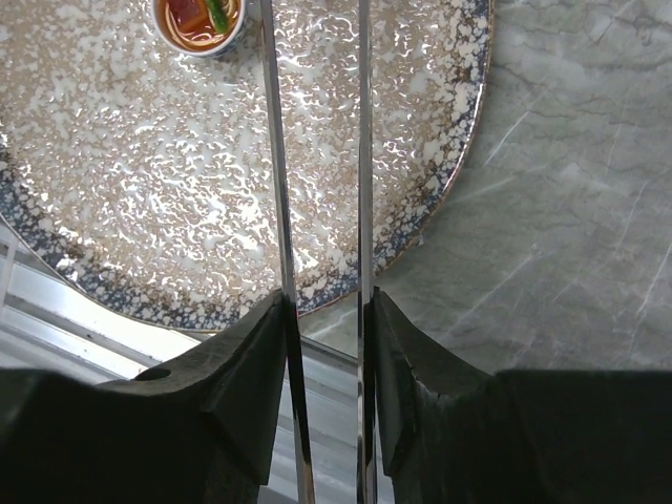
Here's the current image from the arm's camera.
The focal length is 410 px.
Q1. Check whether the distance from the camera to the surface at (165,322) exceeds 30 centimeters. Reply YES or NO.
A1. NO

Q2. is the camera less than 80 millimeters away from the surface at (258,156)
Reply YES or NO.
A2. NO

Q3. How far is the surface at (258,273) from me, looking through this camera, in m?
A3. 0.214 meters.

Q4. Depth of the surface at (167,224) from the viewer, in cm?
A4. Roughly 21.8 centimeters.

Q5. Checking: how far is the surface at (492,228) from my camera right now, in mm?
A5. It's about 205 millimeters away.

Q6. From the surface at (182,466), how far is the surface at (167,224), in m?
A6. Just about 0.179 meters.

